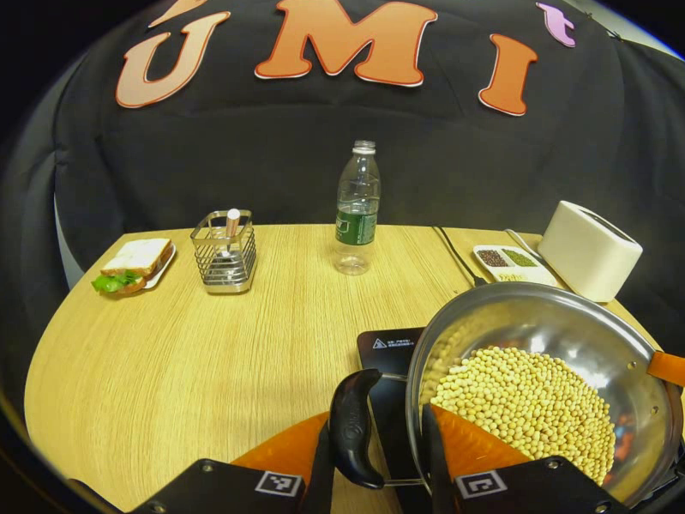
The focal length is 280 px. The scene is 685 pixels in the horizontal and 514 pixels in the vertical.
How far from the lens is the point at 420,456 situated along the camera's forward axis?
80 millimetres

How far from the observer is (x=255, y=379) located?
10.32 inches

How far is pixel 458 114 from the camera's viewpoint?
53.6 cm

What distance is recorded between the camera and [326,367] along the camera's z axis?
28.0cm

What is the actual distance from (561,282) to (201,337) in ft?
2.08

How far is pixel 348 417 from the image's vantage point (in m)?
0.10

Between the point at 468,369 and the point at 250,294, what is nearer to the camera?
the point at 468,369

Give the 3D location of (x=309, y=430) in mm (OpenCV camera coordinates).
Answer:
(-18, 88, 101)

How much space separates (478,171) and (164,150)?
817 millimetres

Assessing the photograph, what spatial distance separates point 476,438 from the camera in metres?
0.08

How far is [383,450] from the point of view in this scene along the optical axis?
135 mm

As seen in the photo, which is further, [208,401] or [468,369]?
[208,401]

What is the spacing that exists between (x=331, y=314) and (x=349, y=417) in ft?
0.84

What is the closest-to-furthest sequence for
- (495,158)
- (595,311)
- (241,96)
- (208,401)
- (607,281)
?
(595,311), (208,401), (607,281), (241,96), (495,158)

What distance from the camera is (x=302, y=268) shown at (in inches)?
17.86

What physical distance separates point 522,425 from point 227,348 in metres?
0.32

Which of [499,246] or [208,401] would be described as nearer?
[208,401]

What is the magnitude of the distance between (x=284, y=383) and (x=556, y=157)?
90.2 cm

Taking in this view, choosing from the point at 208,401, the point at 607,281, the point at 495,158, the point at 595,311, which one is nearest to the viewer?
the point at 595,311

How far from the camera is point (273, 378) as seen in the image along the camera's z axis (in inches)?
10.44

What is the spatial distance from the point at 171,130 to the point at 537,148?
3.169ft

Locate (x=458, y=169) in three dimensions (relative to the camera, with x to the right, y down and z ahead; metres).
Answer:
(0.285, -0.260, 0.622)

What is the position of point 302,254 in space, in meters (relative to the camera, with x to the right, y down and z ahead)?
(-0.073, -0.006, 0.493)
